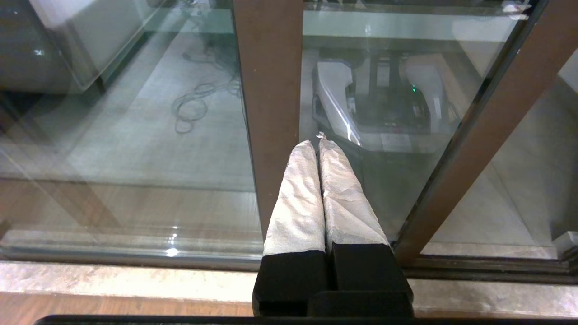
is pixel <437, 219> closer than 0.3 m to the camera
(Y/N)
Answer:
N
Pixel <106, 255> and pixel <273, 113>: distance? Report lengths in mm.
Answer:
Around 965 mm
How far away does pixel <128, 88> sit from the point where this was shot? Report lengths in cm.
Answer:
Around 49.6 cm
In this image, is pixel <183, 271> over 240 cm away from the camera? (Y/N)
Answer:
N
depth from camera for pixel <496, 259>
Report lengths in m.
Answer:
Around 0.940 m
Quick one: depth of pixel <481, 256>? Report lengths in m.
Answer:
Around 0.958 m
